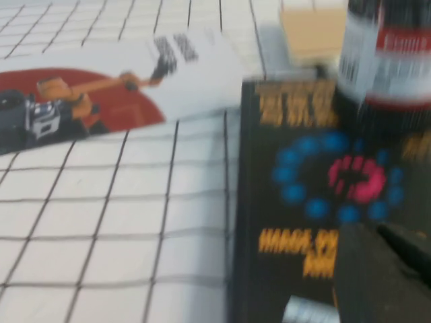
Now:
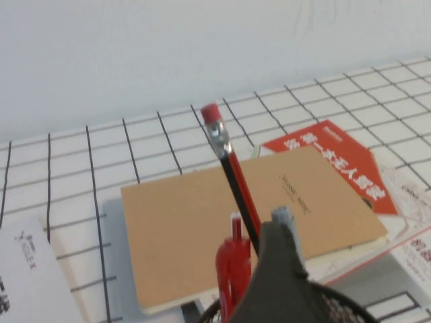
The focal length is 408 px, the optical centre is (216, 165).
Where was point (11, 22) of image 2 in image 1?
out of view
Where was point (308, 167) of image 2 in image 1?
out of view
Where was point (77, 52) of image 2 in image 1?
out of view
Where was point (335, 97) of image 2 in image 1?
out of view
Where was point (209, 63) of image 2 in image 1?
out of view
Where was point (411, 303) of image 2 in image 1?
out of view
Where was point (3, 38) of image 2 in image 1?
out of view
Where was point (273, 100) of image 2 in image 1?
out of view
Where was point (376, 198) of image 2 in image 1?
out of view
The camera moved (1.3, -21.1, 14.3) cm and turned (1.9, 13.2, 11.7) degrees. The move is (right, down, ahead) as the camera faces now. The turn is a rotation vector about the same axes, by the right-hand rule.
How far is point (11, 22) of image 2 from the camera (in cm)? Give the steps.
Same point in image 1: out of view, so can't triangulate
Depth by eye ≈ 46.8 cm
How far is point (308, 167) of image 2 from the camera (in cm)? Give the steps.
Same point in image 1: out of view, so can't triangulate
Depth by eye ≈ 42.4 cm
